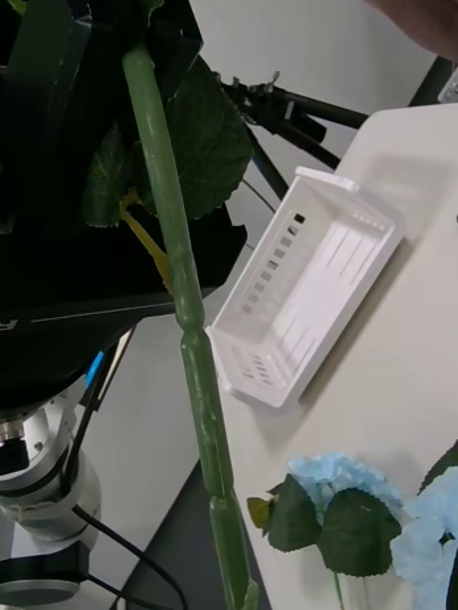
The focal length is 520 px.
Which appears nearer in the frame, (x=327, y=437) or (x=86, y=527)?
(x=86, y=527)

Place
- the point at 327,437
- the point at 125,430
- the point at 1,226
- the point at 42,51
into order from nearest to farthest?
the point at 42,51 → the point at 1,226 → the point at 327,437 → the point at 125,430

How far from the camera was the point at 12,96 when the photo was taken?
0.105 meters

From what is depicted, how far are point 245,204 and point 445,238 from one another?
1765 mm

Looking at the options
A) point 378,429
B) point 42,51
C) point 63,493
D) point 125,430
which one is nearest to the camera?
point 42,51

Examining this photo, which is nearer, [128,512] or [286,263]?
[286,263]

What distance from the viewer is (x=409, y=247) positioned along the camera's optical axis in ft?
2.467

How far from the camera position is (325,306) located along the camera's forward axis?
870mm

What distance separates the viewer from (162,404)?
2777 millimetres

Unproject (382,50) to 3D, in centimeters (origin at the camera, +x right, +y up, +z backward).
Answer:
(72.5, 120.6, -245.7)

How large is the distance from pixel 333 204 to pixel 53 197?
0.887 meters

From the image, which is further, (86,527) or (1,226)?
(86,527)

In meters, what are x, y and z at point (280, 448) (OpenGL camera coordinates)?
(0.083, -0.230, -0.828)

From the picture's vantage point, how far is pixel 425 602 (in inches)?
14.89

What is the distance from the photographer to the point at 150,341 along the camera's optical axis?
2.631 metres

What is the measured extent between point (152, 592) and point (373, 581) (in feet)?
8.693

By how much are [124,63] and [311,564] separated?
677mm

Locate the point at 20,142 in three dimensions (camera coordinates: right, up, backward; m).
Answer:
(-0.043, 0.034, -0.105)

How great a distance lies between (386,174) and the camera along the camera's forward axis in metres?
0.904

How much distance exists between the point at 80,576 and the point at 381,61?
8.565 feet

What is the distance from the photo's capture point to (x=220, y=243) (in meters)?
0.152

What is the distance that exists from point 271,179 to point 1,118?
4.036 feet

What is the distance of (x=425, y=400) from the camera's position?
595 millimetres
